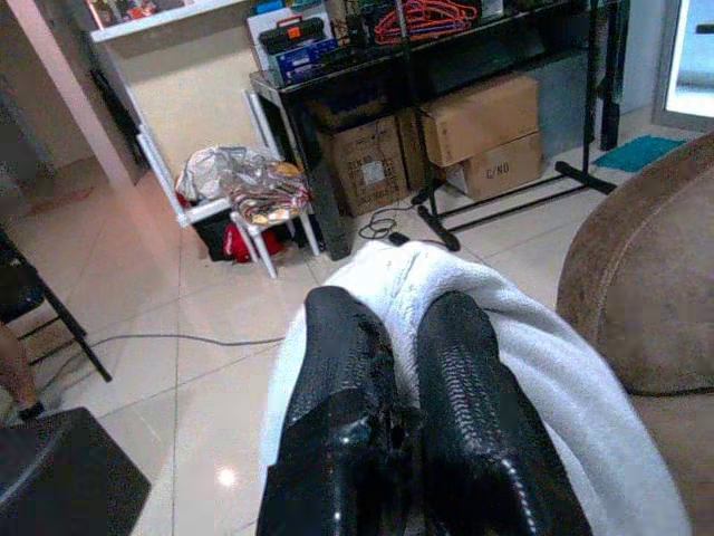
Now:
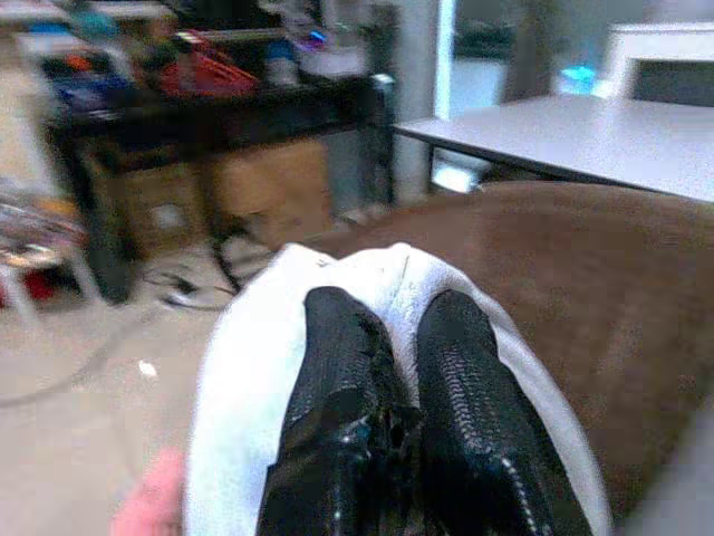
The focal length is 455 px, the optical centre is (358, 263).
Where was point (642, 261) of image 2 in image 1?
out of view
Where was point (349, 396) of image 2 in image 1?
on the gripper
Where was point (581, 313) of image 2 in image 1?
out of view
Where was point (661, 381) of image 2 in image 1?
out of view
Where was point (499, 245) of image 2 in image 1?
out of view
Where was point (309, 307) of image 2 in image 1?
on the gripper
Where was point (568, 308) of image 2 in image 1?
out of view
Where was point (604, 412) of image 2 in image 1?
out of view
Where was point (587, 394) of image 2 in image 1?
out of view
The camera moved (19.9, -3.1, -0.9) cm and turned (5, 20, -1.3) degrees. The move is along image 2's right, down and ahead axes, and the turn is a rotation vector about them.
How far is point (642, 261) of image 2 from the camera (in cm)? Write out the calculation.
Match in image 1: out of view, so can't triangulate
Depth: about 53.0 cm
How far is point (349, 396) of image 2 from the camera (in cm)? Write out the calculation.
Match in image 1: it moves with the camera, so can't triangulate
Depth: about 6.2 cm
